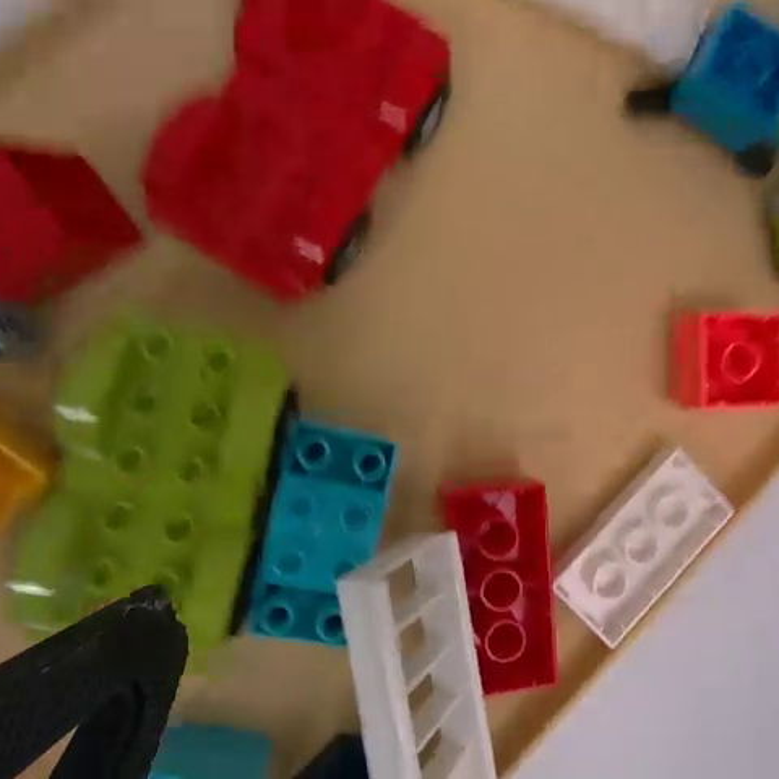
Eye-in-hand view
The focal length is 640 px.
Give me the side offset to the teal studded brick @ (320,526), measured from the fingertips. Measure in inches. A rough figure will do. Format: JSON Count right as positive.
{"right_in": -2}
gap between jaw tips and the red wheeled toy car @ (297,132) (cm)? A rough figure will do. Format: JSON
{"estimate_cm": 15}
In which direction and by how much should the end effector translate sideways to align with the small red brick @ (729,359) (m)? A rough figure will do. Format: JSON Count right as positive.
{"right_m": 0.08}
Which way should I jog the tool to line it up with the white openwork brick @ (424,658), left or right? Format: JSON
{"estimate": "left"}
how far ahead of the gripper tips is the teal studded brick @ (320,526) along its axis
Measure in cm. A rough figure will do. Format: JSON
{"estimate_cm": 8}
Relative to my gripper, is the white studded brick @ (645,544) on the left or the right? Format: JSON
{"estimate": "right"}
